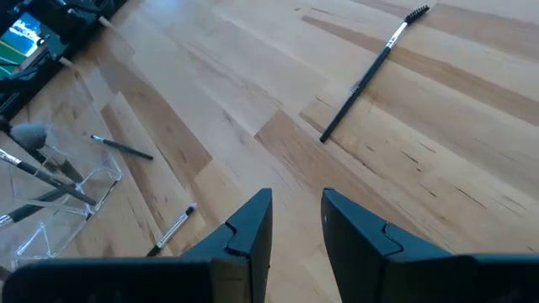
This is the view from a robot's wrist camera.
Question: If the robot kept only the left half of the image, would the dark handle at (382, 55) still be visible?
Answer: No.

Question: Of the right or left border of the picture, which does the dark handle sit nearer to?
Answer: Right.

